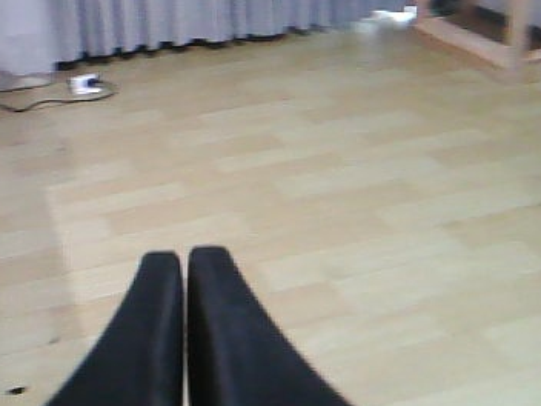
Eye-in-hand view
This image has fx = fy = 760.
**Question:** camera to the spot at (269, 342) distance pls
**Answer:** Around 3.6 inches

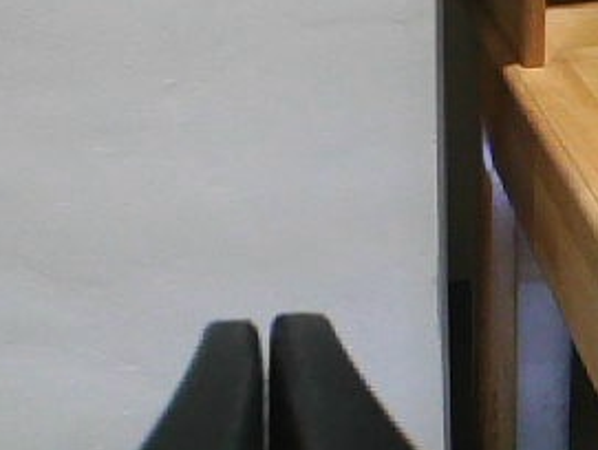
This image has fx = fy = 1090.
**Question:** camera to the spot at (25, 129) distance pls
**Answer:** Around 32.4 inches

